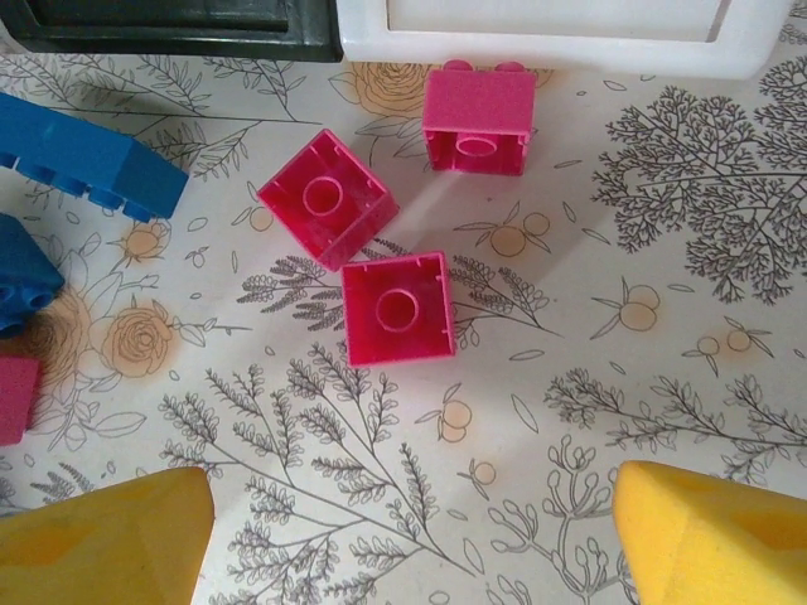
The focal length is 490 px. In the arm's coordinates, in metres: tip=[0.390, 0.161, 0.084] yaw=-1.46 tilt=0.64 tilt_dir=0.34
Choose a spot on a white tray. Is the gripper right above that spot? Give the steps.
White tray: pixel (704, 38)
Spot straight below the gripper: (445, 448)
Offset right in the image ≈ 0.078 m
Offset up in the image ≈ 0.112 m
Image right, in the arm's axes = (cos(yaw), sin(yaw)) = (cos(-1.46), sin(-1.46)) = (0.111, -0.994)
Image up, in the arm's axes = (-sin(yaw), cos(yaw)) = (0.994, 0.111)
Move = offset right × image right + offset up × image up = 0.078 × (0.111, -0.994) + 0.112 × (0.994, 0.111) = (0.120, -0.065) m
New position = tip + move = (0.390, 0.161) + (0.120, -0.065) = (0.510, 0.096) m
Length of the move = √(0.120² + (-0.065)²) = 0.136 m
Lined up (within 0.02 m)? 0.136 ≥ 0.02, so no
